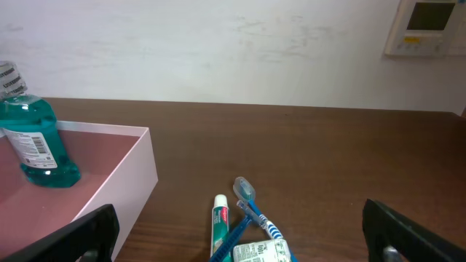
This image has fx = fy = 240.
Input: Work out where to send the fingers, relative to themselves, to reach the toothpaste tube at column 220, row 225. In cm, please. No need to be exact.
Output: left 1 cm / down 14 cm / forward 13 cm
Input: left or right to line up w/ the teal bottle at column 28, row 119?
Output: left
Input: By how much should the gripper move forward to bring its tips level with the teal bottle at column 28, row 119 (cm)? No need to be exact.
Output: 18 cm
Input: Quick one: is the blue toothbrush at column 243, row 189 leftward of the tool tip? Reply YES or NO.
Output: NO
Input: How far in the gripper's pointing direction does the blue toothbrush at column 243, row 189 lie beyond the fingertips (cm)? No need to be exact.
Output: 19 cm
